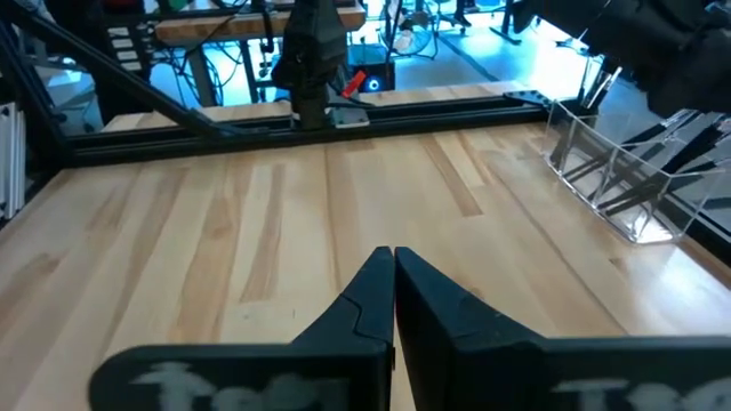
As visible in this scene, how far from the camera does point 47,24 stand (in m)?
0.424

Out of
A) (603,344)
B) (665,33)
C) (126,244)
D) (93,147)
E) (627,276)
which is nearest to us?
(603,344)

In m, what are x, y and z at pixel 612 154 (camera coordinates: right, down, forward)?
(0.261, -0.050, 0.386)

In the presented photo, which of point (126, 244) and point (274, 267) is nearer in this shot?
point (274, 267)

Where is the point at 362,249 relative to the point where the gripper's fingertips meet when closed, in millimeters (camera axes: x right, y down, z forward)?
(-12, 28, 260)

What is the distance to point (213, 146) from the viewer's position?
1.756ft

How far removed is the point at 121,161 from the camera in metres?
0.528

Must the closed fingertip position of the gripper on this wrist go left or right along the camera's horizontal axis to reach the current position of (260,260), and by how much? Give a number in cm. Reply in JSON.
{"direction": "left", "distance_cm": 11.0}

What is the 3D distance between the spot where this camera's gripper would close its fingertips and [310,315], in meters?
0.220

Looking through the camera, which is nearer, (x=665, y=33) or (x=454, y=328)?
(x=454, y=328)

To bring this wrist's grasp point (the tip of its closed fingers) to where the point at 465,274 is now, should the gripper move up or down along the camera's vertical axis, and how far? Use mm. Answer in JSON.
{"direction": "down", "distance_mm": 47}

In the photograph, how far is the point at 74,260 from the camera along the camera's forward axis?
37.1 centimetres

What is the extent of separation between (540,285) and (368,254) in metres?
0.157

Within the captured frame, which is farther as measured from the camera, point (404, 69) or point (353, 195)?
point (404, 69)

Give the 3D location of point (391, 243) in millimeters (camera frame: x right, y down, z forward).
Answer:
(28, 41, 375)

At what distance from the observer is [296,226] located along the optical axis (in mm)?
401

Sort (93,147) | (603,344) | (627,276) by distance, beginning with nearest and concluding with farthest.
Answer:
1. (603,344)
2. (627,276)
3. (93,147)

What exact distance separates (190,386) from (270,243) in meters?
0.357

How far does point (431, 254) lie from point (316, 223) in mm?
127

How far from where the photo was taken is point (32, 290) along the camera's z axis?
341 mm

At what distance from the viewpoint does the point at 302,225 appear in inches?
15.83

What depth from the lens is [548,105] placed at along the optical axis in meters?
0.575

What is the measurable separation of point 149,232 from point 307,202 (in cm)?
17.5

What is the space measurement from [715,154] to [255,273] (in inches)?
16.72

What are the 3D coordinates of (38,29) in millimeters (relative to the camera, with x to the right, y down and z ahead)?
(-373, -199, 423)

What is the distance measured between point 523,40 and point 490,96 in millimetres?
3673

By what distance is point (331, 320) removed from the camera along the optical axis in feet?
0.213
